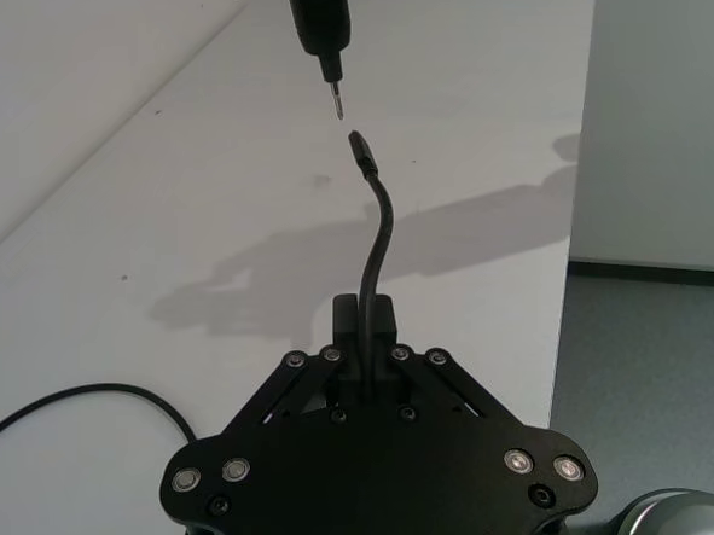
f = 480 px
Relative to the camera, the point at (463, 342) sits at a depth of 11.2in.
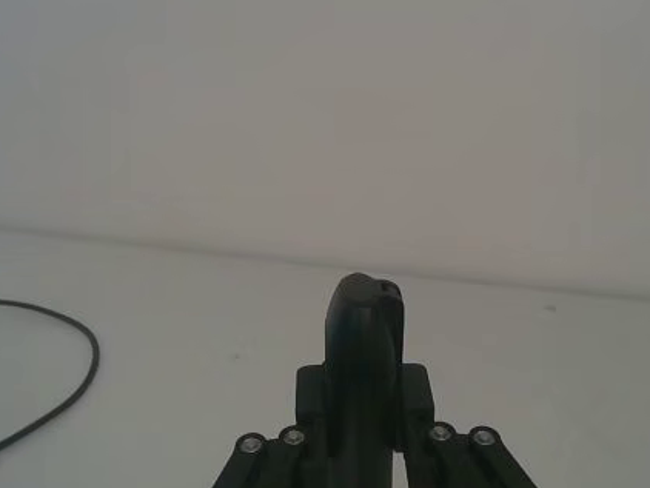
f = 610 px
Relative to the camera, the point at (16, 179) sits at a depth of 24.4in.
